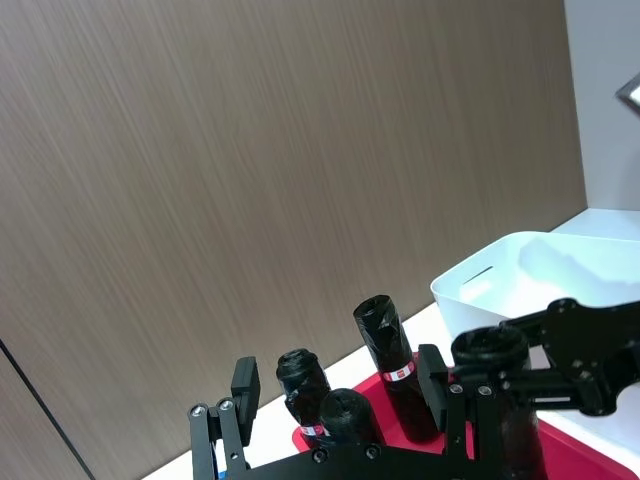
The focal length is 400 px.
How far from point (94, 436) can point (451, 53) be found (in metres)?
0.748

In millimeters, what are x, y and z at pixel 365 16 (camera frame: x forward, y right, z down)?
(563, 63, -315)

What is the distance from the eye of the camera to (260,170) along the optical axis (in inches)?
20.84

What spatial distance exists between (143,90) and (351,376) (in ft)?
1.544

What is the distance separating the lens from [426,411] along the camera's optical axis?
41.1cm

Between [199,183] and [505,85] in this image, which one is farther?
[505,85]

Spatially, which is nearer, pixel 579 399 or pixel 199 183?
pixel 579 399

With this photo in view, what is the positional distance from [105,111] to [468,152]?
0.553 meters

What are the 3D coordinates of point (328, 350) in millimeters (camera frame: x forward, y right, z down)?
(613, 11, 179)

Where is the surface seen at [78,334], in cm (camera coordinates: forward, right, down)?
(46.0, -28.6, 11.7)

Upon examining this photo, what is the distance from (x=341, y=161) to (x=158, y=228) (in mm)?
268

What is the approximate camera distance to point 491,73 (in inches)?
26.66

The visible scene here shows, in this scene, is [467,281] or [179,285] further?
[467,281]

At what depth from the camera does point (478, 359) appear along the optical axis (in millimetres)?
254

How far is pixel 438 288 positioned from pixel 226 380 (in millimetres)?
316

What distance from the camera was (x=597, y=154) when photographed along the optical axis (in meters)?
0.773

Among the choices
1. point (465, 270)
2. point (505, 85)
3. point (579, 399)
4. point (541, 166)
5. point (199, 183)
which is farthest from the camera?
point (541, 166)

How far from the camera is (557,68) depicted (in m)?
0.743

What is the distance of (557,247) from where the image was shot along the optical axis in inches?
21.02

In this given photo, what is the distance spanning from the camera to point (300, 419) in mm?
352

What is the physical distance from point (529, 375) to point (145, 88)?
1.557 feet

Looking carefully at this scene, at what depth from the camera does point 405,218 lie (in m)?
0.642

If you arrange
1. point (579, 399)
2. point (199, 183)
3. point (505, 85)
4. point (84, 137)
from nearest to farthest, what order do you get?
point (579, 399), point (84, 137), point (199, 183), point (505, 85)
